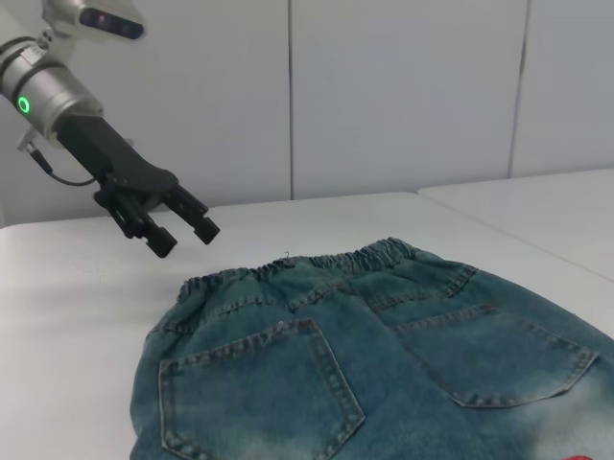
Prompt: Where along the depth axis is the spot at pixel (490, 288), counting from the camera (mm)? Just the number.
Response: 537

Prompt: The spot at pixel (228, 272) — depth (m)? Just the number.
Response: 0.549

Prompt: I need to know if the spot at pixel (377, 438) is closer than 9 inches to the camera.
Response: Nope

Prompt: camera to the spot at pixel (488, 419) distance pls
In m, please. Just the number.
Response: 0.366

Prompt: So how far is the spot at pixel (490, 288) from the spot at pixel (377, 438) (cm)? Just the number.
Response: 24.6

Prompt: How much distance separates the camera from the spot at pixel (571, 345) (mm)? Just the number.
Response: 445

